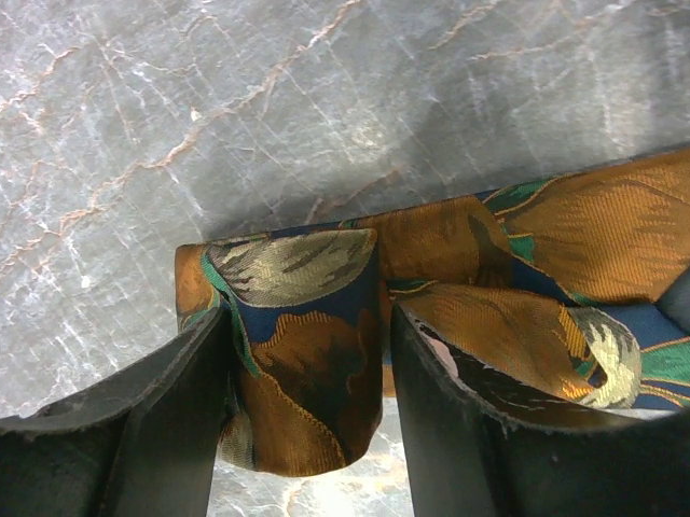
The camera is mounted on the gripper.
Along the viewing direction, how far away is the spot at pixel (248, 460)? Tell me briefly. The camera is 12.7 cm from the spot at pixel (248, 460).
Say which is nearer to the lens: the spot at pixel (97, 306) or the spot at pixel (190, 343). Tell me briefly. Should be the spot at pixel (190, 343).
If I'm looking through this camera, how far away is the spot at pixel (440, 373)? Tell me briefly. The spot at pixel (440, 373) sits about 9.2 cm away.
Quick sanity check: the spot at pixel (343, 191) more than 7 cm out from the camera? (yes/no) yes
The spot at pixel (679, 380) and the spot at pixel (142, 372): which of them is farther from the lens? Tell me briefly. The spot at pixel (679, 380) sits farther back.
